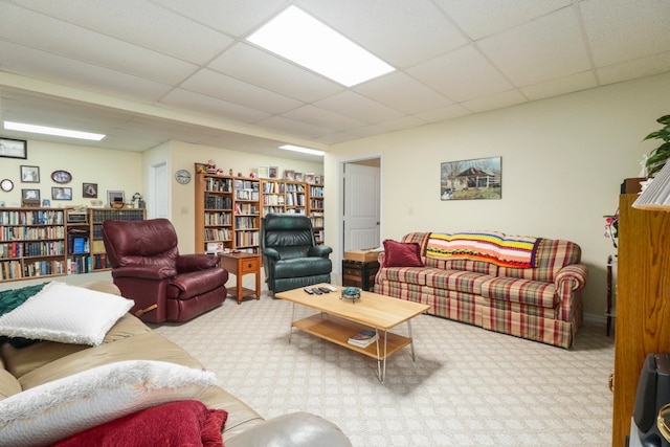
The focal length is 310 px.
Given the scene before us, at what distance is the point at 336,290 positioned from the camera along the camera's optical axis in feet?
9.25

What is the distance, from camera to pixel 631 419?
1050 mm

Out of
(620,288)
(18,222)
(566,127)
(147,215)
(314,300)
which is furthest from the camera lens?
(147,215)

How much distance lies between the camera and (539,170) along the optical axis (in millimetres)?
3445

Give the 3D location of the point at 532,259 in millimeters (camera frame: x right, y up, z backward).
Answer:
(1993, -360, -3125)

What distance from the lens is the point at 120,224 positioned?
10.5 ft

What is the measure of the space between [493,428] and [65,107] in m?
5.00

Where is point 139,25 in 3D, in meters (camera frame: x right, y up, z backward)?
(-1.30, 1.32, -2.06)

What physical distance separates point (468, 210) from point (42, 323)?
4.03m

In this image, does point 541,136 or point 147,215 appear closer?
point 541,136

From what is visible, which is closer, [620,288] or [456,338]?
[620,288]

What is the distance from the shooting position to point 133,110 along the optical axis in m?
3.39

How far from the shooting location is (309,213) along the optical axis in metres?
6.97

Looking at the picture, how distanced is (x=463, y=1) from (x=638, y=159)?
2.45m

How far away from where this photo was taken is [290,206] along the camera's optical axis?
6.65 m

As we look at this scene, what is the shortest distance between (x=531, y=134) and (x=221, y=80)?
335cm

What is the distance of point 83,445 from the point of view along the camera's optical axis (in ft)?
1.75

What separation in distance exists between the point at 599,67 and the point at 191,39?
11.0ft

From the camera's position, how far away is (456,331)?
9.55 feet

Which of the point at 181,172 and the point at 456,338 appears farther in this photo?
the point at 181,172

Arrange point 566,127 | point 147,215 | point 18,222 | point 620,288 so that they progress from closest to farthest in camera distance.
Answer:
1. point 620,288
2. point 566,127
3. point 18,222
4. point 147,215

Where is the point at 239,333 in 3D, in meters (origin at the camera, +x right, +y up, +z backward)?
(-0.88, -1.01, -2.83)

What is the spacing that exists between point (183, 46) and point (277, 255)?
240 cm
